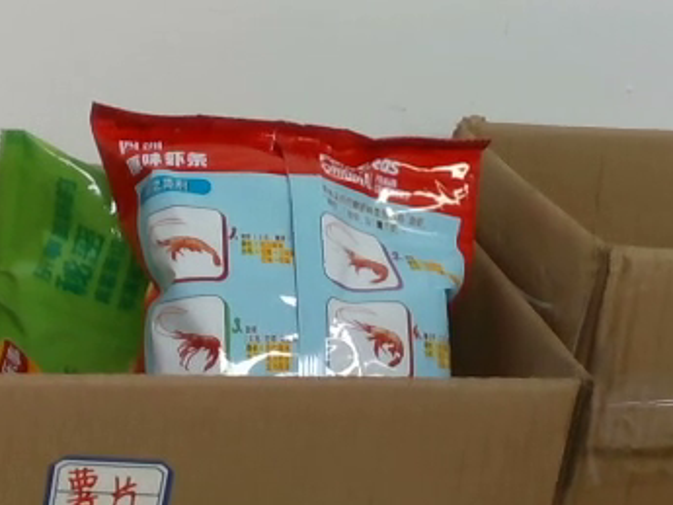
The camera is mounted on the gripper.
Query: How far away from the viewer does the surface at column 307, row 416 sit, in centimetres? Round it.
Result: 39 cm
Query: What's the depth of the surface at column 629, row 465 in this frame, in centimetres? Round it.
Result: 49 cm
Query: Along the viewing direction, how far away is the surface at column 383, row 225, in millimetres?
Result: 476 mm
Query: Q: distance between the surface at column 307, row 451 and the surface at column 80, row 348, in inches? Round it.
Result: 6 in
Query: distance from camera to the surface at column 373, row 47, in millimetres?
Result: 596 mm
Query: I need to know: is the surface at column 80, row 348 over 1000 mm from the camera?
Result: no
